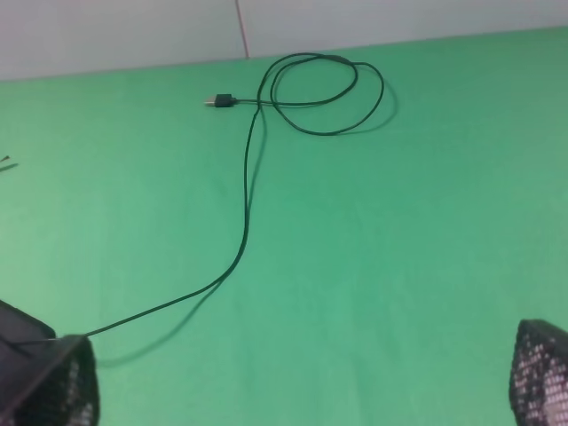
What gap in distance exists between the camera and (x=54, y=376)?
0.101 metres

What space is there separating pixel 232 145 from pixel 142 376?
262 mm

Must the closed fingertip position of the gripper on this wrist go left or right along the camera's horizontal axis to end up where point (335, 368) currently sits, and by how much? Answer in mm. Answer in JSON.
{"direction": "right", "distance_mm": 34}

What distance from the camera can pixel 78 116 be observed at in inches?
24.94

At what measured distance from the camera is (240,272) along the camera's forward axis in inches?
17.74

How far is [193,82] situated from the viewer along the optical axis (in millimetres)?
657

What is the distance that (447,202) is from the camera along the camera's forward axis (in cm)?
47.7

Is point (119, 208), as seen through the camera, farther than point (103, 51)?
No

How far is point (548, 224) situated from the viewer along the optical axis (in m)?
0.449

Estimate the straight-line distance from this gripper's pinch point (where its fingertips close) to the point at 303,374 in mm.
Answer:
275

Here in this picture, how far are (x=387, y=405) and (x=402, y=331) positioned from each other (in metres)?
0.057

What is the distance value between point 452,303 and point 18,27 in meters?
0.574

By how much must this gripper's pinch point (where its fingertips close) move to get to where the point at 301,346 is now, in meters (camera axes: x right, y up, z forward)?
(0.010, -0.066, 0.278)

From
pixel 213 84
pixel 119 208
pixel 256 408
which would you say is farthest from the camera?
pixel 213 84

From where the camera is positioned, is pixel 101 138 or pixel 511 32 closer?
pixel 101 138

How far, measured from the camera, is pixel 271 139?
56.6cm

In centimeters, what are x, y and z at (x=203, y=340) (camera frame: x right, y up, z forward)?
(-6.0, -9.5, 41.1)

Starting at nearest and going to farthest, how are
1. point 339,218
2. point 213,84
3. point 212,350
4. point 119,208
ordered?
point 212,350 → point 339,218 → point 119,208 → point 213,84

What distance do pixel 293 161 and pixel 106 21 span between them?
0.292 m

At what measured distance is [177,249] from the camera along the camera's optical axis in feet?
1.562

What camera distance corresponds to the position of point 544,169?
0.492m

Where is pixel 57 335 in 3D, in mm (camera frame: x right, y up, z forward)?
(-179, -95, 430)

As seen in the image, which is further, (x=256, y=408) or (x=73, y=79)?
(x=73, y=79)

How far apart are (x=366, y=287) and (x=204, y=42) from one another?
1.264 ft

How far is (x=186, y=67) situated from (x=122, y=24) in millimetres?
89

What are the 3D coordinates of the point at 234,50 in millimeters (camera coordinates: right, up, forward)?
(-58, 205, 660)

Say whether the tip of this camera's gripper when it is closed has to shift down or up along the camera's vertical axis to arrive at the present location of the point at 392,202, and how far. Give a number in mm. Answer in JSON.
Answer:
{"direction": "up", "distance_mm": 43}
